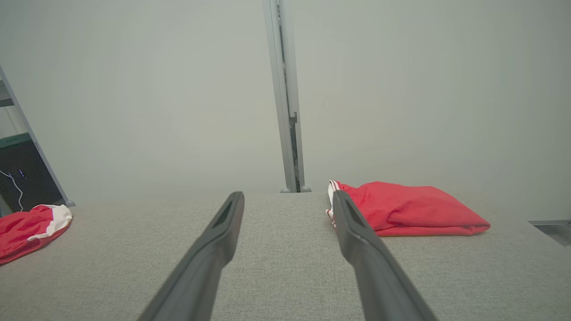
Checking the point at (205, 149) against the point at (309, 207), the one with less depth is the point at (309, 207).
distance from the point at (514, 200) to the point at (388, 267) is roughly 985 mm
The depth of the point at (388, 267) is 66 mm.
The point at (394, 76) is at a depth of 608 mm.
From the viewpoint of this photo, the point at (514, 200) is 709 mm away.
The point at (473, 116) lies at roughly 623 mm from the camera.
